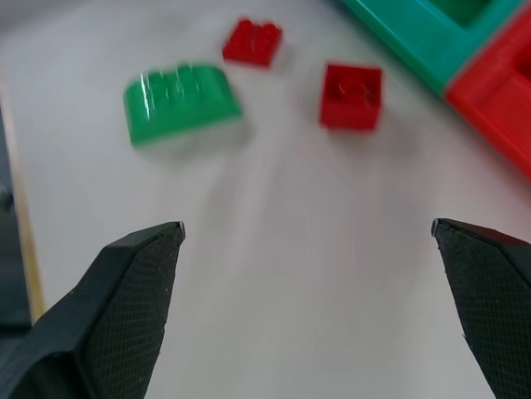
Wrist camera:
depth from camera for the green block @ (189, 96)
20.3 centimeters.
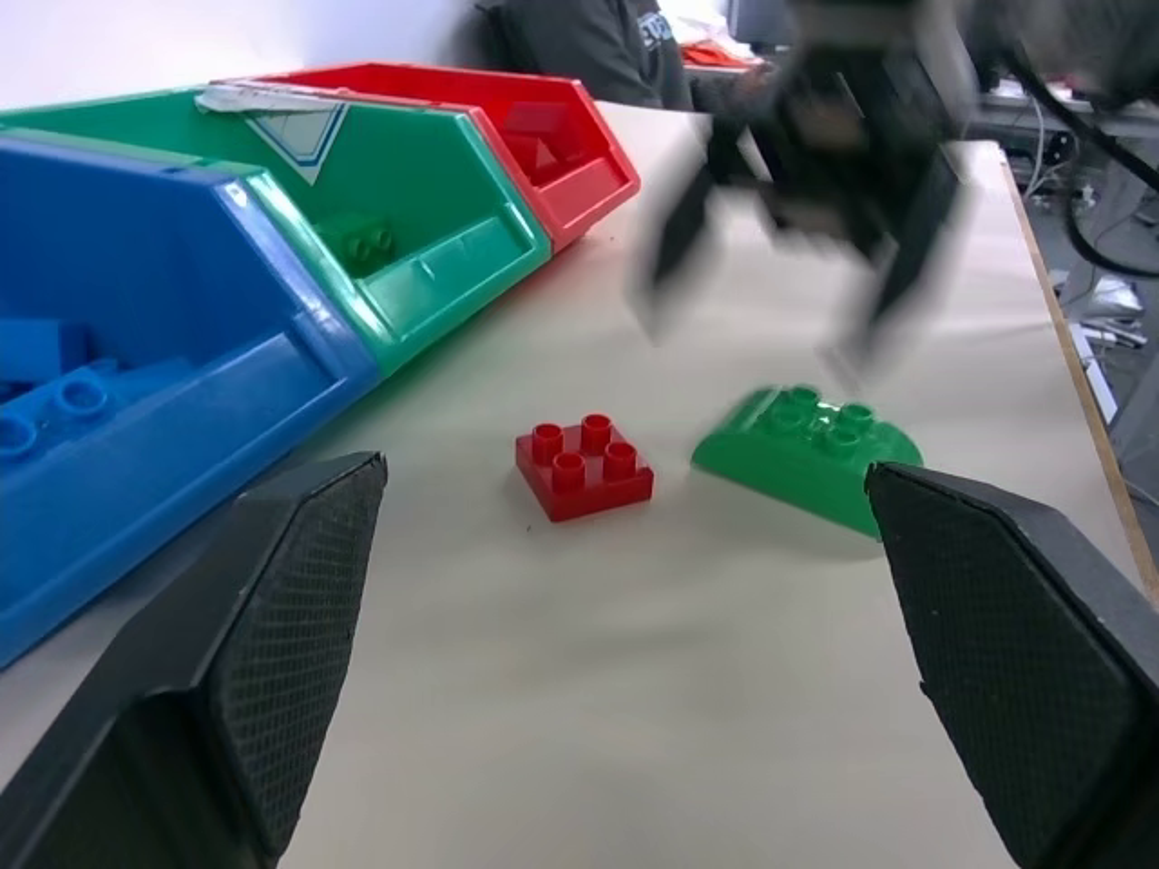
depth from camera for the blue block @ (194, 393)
15.9 centimeters.
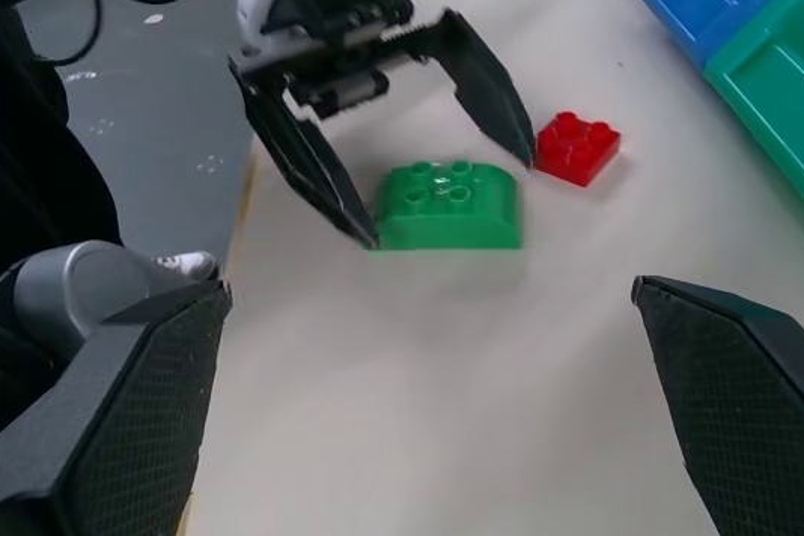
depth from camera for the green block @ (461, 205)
23.0 centimeters.
